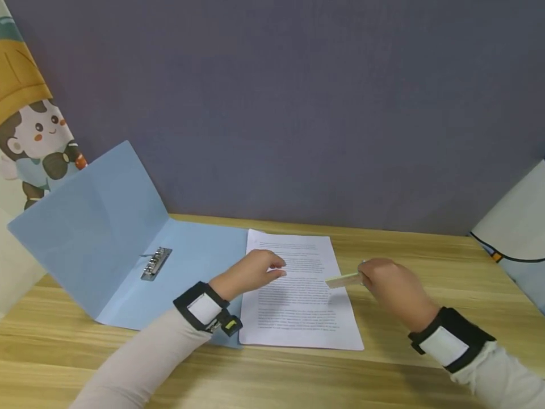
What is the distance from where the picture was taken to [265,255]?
431 millimetres

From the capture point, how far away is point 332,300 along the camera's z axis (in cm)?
53.3

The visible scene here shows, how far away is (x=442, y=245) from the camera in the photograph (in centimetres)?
69.6

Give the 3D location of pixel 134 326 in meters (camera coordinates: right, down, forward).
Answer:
(-0.240, 0.236, 0.445)

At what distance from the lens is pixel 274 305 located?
509 mm

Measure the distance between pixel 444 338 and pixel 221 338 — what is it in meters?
0.32

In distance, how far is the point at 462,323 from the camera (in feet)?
1.09

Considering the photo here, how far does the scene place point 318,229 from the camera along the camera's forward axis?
70.7 cm

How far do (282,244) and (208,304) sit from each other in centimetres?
32.1

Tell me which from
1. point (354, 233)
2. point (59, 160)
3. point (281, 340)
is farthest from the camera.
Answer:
point (354, 233)

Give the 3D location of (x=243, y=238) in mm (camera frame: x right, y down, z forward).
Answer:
(-72, 92, 648)

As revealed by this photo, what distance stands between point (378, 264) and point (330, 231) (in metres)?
0.30

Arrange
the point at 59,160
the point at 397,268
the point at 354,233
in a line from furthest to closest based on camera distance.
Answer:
1. the point at 354,233
2. the point at 59,160
3. the point at 397,268

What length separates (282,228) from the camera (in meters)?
0.69

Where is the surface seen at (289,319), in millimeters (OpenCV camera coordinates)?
(29, 232, 483)

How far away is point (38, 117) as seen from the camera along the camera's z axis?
1.561 ft

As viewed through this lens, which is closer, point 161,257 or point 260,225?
point 161,257

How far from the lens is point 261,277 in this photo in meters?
0.41

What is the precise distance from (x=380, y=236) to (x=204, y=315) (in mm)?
515

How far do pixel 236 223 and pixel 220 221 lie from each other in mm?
43

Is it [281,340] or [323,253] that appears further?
[323,253]

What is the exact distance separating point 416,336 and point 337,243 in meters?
0.34
